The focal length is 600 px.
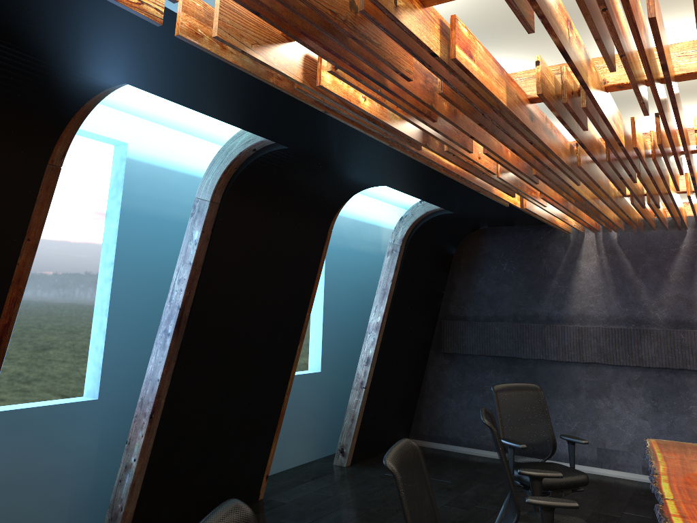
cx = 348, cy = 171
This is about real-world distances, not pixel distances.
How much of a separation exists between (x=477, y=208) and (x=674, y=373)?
3067mm

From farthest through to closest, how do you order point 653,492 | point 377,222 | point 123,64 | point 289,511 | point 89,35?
point 377,222 → point 289,511 → point 653,492 → point 123,64 → point 89,35

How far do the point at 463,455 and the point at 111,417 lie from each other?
486cm

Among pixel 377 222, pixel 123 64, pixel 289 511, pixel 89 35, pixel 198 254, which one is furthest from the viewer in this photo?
pixel 377 222

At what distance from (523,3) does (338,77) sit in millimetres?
945

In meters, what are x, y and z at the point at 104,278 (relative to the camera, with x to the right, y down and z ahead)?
(-2.16, 0.95, 5.29)

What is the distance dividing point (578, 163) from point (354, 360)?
522 cm

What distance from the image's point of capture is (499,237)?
8.47m

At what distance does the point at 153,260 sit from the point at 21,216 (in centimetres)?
224

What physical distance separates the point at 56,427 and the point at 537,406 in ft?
13.5

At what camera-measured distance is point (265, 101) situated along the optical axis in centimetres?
353

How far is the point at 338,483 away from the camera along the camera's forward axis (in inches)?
256

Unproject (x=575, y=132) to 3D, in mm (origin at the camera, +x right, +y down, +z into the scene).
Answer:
(1349, -234, 3548)

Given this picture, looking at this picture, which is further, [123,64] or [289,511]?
[289,511]

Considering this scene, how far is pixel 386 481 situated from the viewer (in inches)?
261

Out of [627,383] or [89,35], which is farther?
[627,383]

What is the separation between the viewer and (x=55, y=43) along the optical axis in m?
2.82

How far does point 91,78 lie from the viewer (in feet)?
10.6

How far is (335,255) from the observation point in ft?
27.2

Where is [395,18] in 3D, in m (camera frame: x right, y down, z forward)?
(0.17, -0.57, 2.23)

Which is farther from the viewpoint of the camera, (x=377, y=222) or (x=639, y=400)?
(x=377, y=222)

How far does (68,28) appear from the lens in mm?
2668

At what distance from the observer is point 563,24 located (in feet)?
8.03
